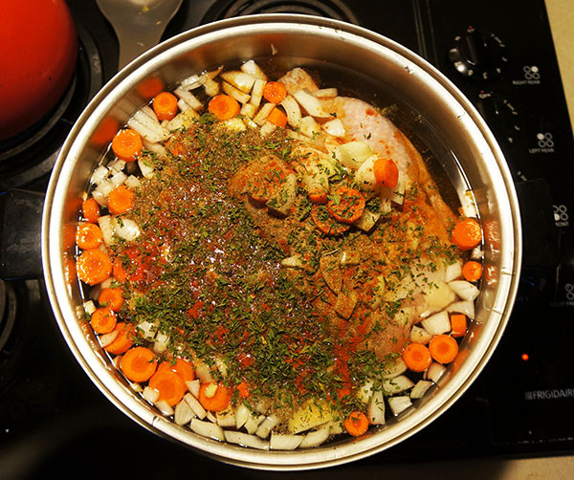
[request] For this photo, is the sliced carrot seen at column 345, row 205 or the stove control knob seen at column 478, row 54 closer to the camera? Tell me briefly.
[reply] The closer one is the sliced carrot.
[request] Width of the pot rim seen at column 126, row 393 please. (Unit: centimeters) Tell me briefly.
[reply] About 28.2 cm, judging by the image.
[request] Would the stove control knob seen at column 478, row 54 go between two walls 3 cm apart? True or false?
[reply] False
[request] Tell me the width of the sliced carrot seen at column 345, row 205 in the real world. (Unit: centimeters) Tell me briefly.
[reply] I'd estimate 2.3 cm.
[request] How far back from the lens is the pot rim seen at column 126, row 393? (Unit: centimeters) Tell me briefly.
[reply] 36.7 cm from the camera.
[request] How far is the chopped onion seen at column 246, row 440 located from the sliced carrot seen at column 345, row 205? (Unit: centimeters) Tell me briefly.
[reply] Around 15.6 cm, point to point.
